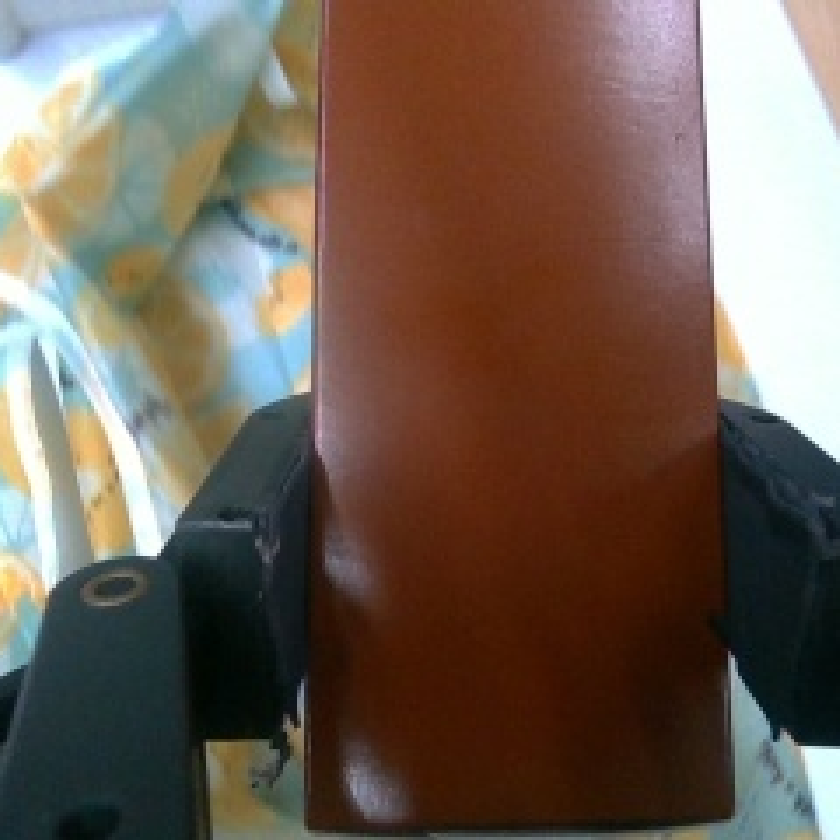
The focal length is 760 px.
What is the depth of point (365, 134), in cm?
8.4
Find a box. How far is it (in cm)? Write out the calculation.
Location: (505, 435)
Edges: (316, 416), (715, 416)
Size in the image = 715 − 316 = 399 px
True size ≈ 4.1 cm
Distance = focal length × true size / size in the image = 760 × 4.1 / 399 = 7.8 cm
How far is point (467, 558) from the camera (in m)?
0.076
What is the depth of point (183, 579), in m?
0.065
